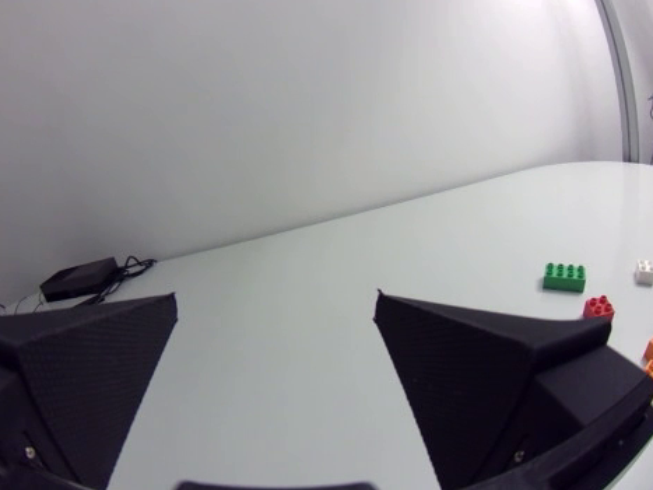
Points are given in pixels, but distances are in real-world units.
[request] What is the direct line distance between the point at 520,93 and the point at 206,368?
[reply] 1046 millimeters
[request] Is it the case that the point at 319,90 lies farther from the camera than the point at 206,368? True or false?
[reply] True
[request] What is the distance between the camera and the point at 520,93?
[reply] 759 millimeters
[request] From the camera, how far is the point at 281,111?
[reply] 697 millimeters
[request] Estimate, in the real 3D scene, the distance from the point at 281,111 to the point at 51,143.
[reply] 672 millimeters
